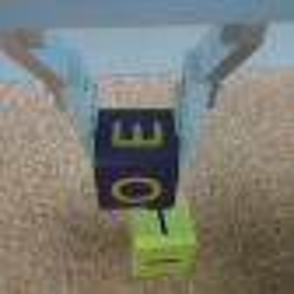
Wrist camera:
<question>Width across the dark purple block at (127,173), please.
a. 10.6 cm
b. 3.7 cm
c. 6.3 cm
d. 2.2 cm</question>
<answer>b</answer>
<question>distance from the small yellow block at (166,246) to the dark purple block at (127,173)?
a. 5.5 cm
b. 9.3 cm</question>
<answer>a</answer>
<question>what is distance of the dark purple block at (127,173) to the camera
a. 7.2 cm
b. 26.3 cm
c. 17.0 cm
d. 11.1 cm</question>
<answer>c</answer>
